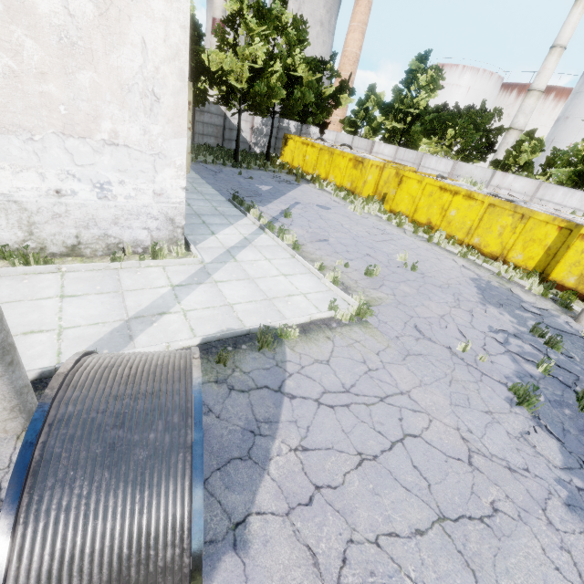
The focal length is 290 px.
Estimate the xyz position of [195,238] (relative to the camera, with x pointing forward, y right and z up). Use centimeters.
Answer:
(919, -303, 168)

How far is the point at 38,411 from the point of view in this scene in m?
1.63

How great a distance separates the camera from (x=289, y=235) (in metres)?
10.3

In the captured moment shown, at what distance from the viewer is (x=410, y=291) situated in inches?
359

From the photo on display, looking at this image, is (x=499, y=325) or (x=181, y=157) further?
(x=499, y=325)

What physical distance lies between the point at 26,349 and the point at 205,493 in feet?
11.6

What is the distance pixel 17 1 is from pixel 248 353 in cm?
673

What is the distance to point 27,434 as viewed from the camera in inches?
60.3

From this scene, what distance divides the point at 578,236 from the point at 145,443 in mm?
15903

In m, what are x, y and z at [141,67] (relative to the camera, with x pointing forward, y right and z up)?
(5.73, -2.95, 4.41)

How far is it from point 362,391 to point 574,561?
3069mm

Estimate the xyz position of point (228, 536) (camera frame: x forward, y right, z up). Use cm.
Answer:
(301, -65, -252)

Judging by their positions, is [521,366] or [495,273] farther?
[495,273]

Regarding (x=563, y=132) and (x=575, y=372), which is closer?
(x=575, y=372)

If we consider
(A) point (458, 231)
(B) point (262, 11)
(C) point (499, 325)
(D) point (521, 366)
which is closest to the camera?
(D) point (521, 366)

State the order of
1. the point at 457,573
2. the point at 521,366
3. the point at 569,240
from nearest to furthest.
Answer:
the point at 457,573
the point at 521,366
the point at 569,240

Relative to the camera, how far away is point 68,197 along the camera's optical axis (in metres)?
6.22

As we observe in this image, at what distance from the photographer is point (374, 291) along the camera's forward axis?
860cm

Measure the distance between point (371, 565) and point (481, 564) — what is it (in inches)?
51.7

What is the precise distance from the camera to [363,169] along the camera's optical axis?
19984mm

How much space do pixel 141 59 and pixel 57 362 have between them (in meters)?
5.75

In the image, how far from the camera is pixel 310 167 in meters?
24.8

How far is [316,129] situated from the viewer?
3303cm
